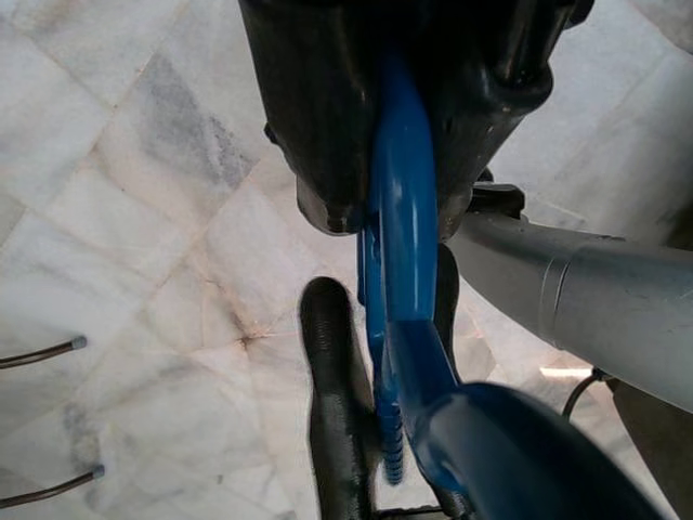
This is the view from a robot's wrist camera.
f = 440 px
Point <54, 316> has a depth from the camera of 0.863 m.
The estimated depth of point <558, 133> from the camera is 0.688 m.
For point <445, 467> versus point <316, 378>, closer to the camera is point <445, 467>.
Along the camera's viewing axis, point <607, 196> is 0.744 m out.
